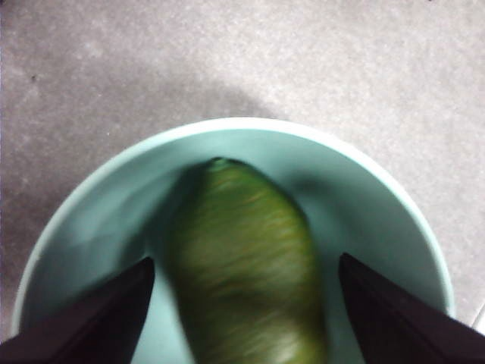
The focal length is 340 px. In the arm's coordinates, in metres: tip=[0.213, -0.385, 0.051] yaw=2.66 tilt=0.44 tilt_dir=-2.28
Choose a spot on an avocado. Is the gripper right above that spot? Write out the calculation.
Avocado: pixel (243, 269)
Going straight down, the gripper lands at: (250, 265)
Offset right in the image ≈ -0.004 m
Offset up in the image ≈ 0.003 m
Image right, in the arm's axes = (cos(yaw), sin(yaw)) = (cos(2.66), sin(2.66)) = (-0.886, 0.463)
Image up, in the arm's axes = (-sin(yaw), cos(yaw)) = (-0.463, -0.886)
Move = offset right × image right + offset up × image up = -0.004 × (-0.886, 0.463) + 0.003 × (-0.463, -0.886) = (0.002, -0.005) m
Goal = tip + move = (0.213, -0.385) + (0.002, -0.005) = (0.215, -0.390) m
Distance to move = √(0.002² + (-0.005)²) = 0.005 m
Lined up (within 0.02 m)? 0.005 < 0.02, so yes
